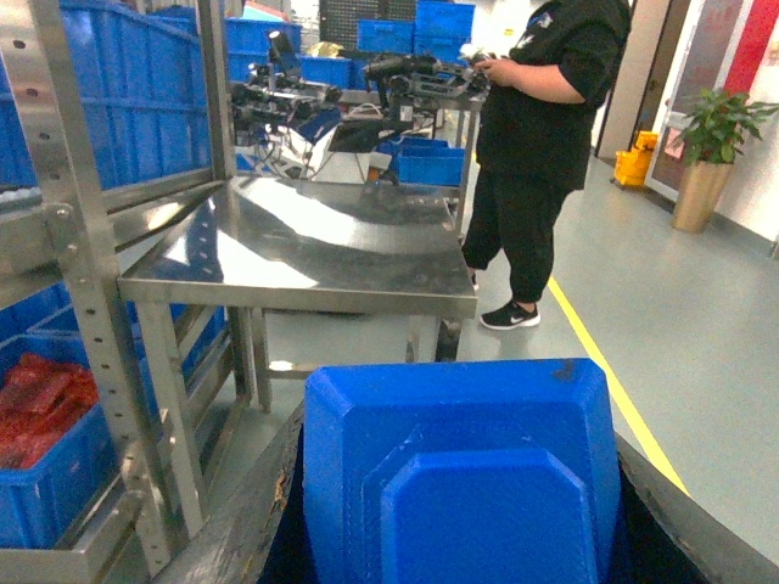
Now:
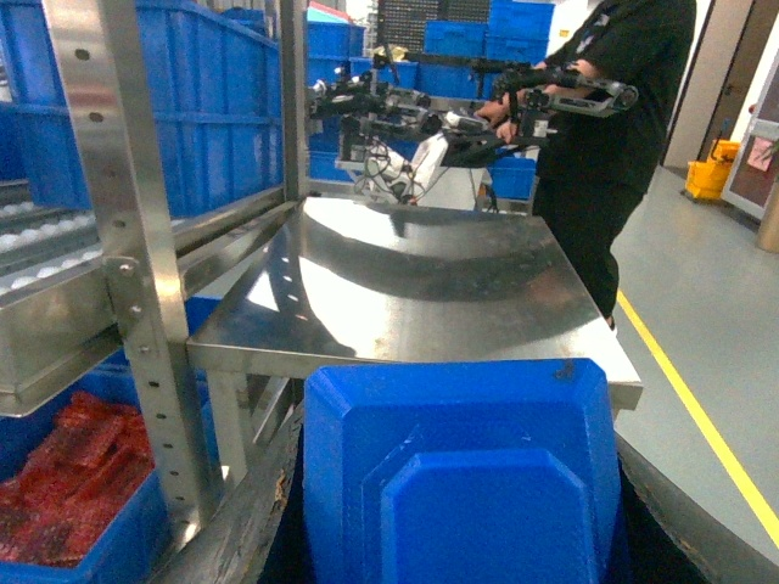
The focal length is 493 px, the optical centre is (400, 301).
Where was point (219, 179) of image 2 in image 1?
[148, 156]
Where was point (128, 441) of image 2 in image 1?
[75, 391]
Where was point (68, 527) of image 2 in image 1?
[22, 454]
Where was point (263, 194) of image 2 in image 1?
[192, 172]
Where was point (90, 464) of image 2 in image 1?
[40, 410]
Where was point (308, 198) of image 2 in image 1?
[234, 177]
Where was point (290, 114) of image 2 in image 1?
[213, 102]
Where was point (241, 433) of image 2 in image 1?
[169, 359]
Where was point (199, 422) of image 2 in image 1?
[132, 349]
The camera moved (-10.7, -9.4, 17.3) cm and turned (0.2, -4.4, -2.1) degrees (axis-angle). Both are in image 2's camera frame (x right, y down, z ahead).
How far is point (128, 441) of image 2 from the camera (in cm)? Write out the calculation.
Match in image 1: (75, 391)
Lens distortion: small
Without the rotation = (75, 391) rotated by (-0.2, 4.4, 2.1) degrees = (124, 378)
Disparity in y = 378 − 441 = -63 px
Pixels from centre = 378 − 301 = 77 px
Depth = (focal length × move down − pixels from centre × move ahead) ÷ disparity = (493 × (-9.4) − 77 × 17.3) ÷ (-63) = (-4634.2 − 1332.1) ÷ (-63) = -5966.3 ÷ (-63) = 94.7 cm
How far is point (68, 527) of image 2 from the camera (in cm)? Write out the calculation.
Match in image 1: (22, 454)
Lens distortion: small
Without the rotation = (22, 454) rotated by (-0.2, 4.4, 2.1) degrees = (74, 435)
Disparity in y = 435 − 527 = -92 px
Pixels from centre = 435 − 301 = 134 px
Depth = (focal length × move down − pixels from centre × move ahead) ÷ disparity = (493 × (-9.4) − 134 × 17.3) ÷ (-92) = (-4634.2 − 2318.2) ÷ (-92) = -6952.4 ÷ (-92) = 75.6 cm
